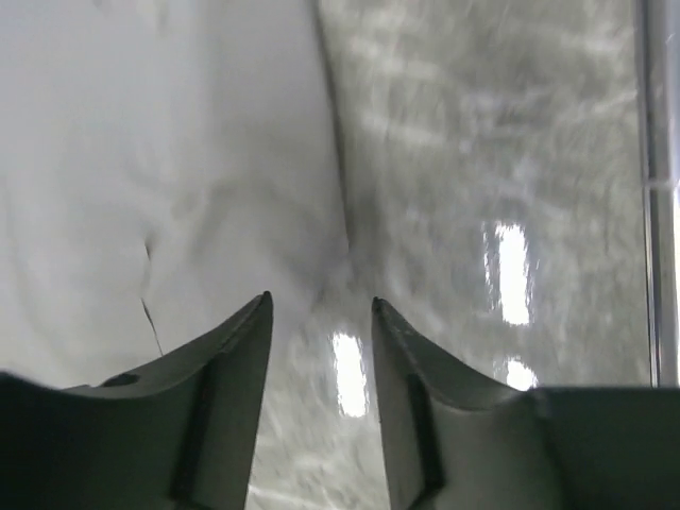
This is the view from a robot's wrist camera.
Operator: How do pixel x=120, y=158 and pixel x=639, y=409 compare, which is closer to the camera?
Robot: pixel x=639, y=409
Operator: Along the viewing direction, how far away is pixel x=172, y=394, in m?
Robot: 0.07 metres
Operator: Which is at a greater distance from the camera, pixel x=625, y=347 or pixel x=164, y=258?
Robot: pixel x=164, y=258
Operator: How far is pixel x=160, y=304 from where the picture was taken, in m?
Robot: 0.22 metres
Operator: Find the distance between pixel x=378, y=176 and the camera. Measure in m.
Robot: 0.20 metres
